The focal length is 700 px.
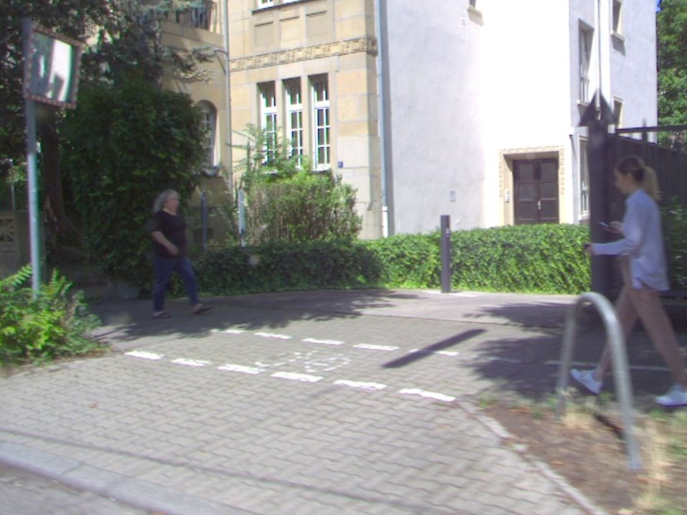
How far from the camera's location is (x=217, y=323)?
9.20 meters

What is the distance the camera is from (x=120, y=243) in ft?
37.7

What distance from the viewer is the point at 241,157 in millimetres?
18808

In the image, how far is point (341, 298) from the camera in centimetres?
1103

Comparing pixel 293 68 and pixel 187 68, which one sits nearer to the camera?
pixel 187 68

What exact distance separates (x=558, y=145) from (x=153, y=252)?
13221 millimetres

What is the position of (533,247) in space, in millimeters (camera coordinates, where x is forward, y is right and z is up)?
(14590, 4025, 178)

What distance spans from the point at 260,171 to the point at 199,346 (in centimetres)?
941

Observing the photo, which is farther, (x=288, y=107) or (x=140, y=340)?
(x=288, y=107)

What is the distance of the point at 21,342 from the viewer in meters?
7.68

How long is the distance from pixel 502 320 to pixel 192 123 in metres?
5.94

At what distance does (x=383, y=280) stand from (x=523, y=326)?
5.50 metres

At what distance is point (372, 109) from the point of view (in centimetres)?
1632

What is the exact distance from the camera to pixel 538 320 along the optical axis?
8.07 meters

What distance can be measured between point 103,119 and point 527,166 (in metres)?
15.2

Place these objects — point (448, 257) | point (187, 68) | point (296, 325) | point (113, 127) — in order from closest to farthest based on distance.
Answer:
point (296, 325) < point (113, 127) < point (448, 257) < point (187, 68)

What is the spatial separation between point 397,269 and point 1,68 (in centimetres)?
756

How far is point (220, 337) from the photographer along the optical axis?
822 centimetres

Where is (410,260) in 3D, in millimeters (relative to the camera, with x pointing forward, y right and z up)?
(13399, 1286, -50)

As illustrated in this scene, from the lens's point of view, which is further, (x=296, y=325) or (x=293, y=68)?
(x=293, y=68)

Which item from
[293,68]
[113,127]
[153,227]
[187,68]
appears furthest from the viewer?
[293,68]

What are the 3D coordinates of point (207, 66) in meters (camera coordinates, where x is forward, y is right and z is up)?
(18.41, -3.33, 4.64)

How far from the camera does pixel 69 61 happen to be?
26.9 feet
